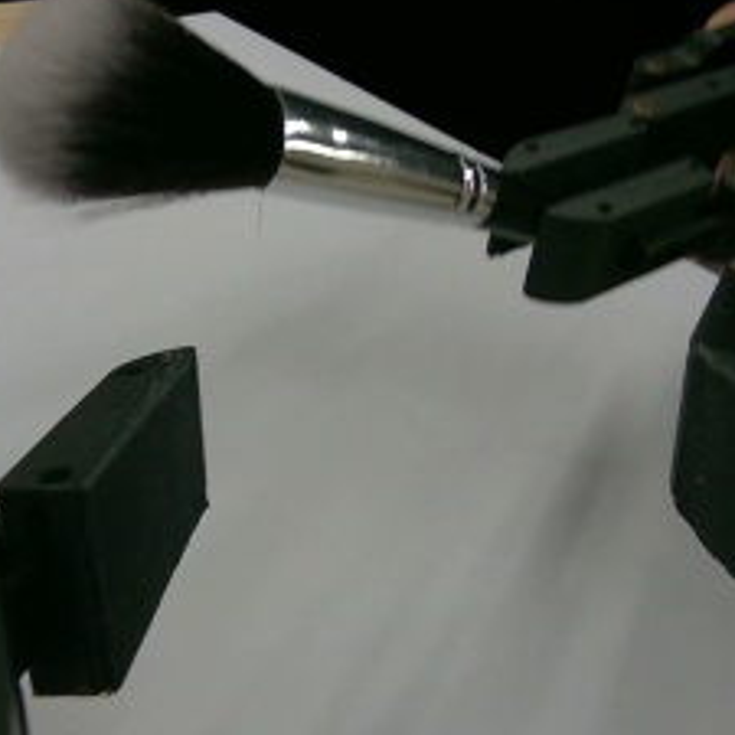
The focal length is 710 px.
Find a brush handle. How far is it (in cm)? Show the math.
Pixel: (354, 155)
Endpoints: (375, 193), (394, 131)
Span in pixels = √((394 - 375)² + (193 - 131)²) = 65 px
Physical span ≈ 1.1 cm
Distance = focal length × physical span / span in pixels = 710 × 1.1 / 65 = 12.0 cm
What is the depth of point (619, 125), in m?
0.164
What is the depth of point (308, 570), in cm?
22.7
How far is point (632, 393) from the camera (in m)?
0.357
